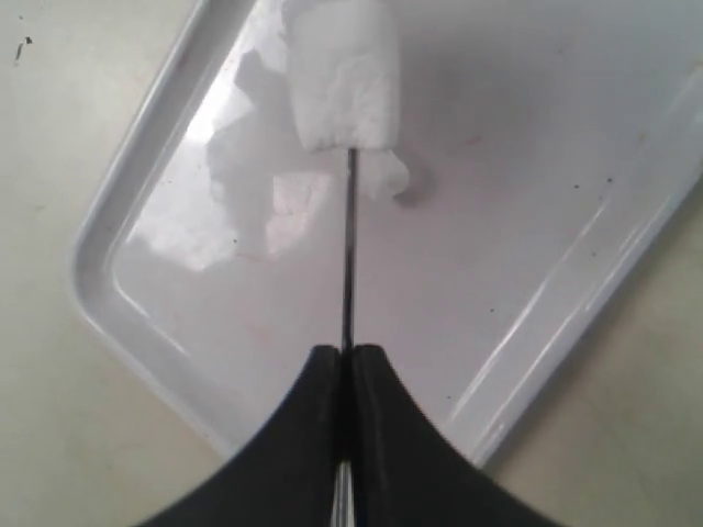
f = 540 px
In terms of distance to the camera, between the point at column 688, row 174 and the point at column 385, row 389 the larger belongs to the point at column 688, row 174.
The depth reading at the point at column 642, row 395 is 17.7 cm.
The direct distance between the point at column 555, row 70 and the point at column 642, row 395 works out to 11.2 cm.
